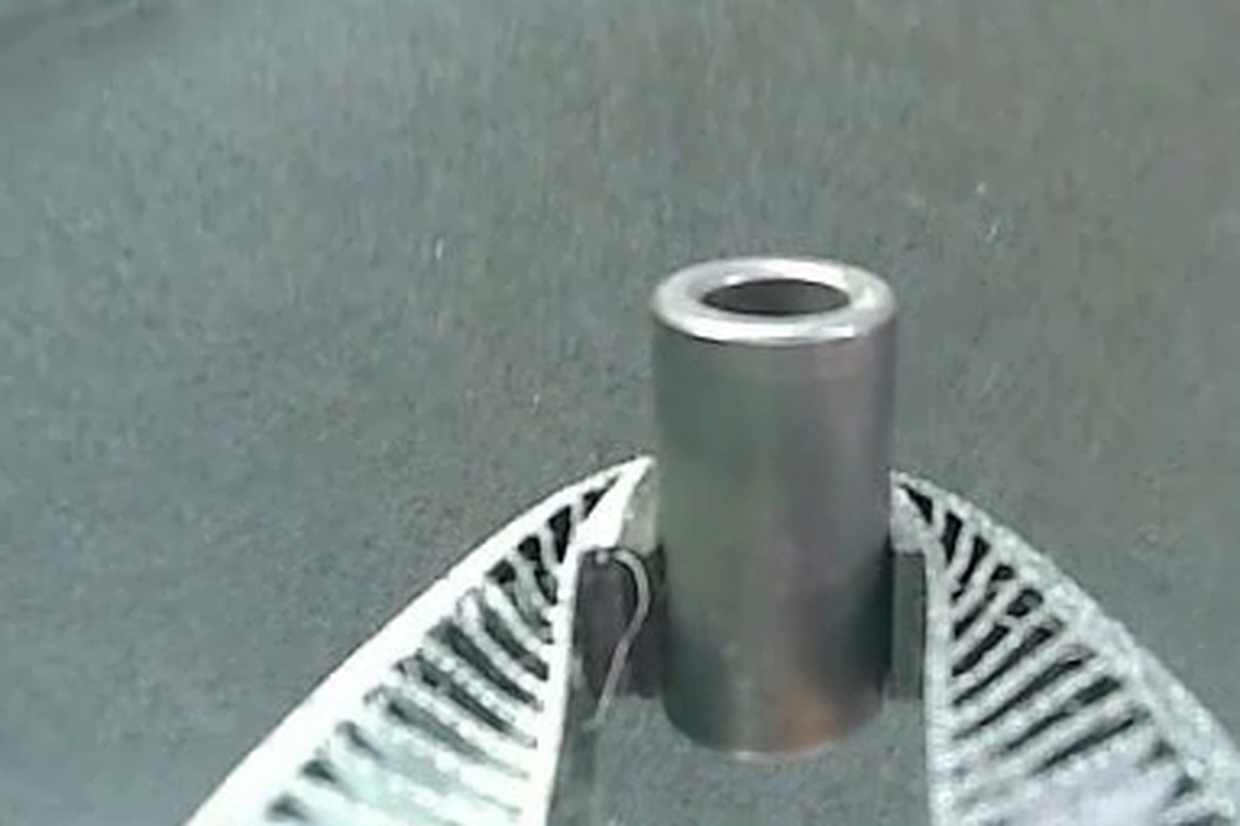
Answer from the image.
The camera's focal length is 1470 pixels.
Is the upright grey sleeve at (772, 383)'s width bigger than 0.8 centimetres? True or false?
True.
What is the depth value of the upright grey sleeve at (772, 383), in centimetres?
The upright grey sleeve at (772, 383) sits about 11.4 centimetres away.
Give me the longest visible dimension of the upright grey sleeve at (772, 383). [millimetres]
Estimated 42 millimetres.
